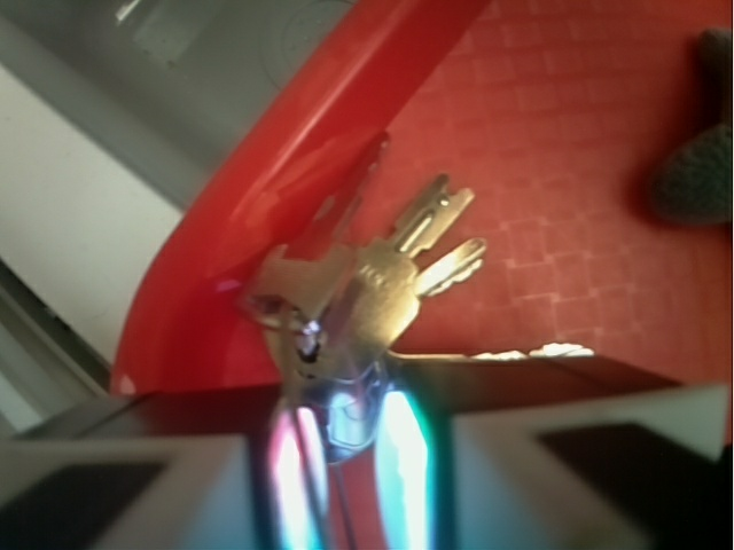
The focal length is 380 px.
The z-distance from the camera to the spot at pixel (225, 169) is 0.071 meters.
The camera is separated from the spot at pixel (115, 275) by 0.091 meters.
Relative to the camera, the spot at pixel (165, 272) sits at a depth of 0.070 meters.
